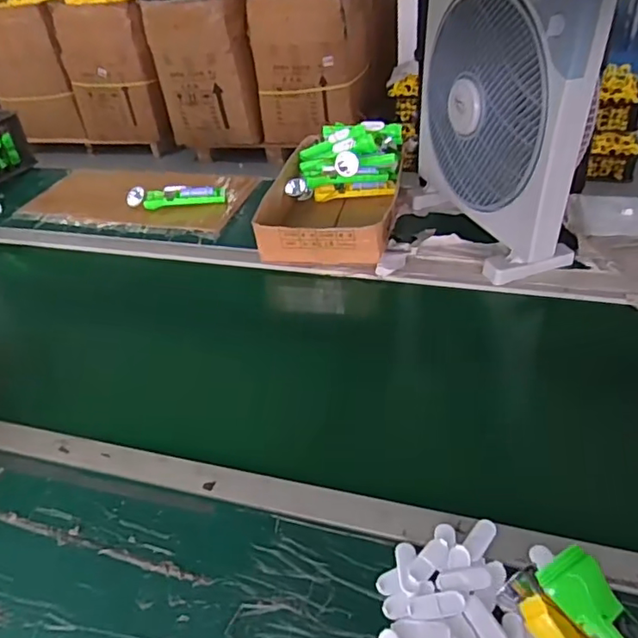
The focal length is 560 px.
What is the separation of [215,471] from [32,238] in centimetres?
76.3

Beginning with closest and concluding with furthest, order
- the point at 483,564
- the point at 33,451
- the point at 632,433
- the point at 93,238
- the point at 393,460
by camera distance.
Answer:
the point at 483,564, the point at 33,451, the point at 632,433, the point at 93,238, the point at 393,460

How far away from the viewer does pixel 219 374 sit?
5.166ft

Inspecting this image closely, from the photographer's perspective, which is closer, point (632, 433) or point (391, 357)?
point (632, 433)

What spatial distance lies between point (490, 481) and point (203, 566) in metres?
0.710

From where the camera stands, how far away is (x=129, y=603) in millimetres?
527

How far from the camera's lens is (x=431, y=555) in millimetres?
529

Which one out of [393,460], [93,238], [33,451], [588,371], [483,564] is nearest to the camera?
[483,564]

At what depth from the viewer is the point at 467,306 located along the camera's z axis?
115.4cm

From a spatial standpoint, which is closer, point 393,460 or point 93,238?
point 93,238

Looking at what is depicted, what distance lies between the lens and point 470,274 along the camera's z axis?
88.7 centimetres

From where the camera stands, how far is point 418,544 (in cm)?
54.2

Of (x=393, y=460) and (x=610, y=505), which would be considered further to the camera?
(x=393, y=460)

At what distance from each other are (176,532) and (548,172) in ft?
2.104

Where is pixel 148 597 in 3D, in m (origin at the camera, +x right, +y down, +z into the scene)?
(-0.161, 0.264, 0.529)

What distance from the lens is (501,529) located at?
1.867 ft

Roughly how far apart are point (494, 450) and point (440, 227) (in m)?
0.448

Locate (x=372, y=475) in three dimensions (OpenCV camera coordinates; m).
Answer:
(0.129, 0.378, 1.342)

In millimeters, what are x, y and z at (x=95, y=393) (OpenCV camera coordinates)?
(-651, 218, 1628)

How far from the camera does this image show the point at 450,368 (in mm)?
1198

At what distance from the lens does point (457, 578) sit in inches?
20.09

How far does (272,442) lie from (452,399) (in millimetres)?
559

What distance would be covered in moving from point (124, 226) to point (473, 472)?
2.825 ft
